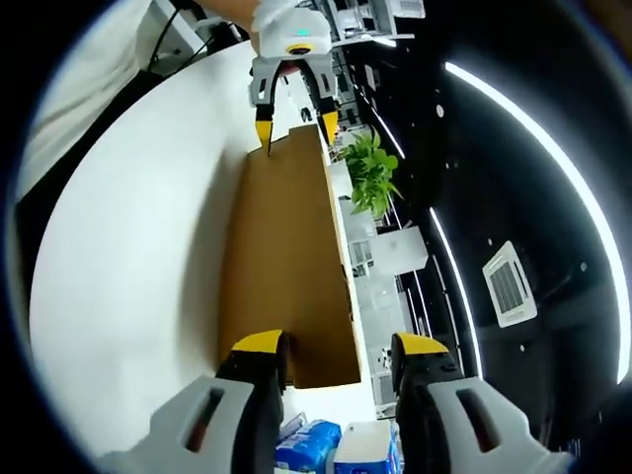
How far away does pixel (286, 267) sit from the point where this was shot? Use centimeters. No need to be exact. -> 15 cm
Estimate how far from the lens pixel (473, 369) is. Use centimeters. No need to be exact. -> 302 cm
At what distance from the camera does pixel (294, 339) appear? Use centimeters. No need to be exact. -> 12 cm
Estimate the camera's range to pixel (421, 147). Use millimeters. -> 3664 mm
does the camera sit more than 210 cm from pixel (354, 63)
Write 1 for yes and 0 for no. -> 1
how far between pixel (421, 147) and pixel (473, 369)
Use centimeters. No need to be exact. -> 485 cm
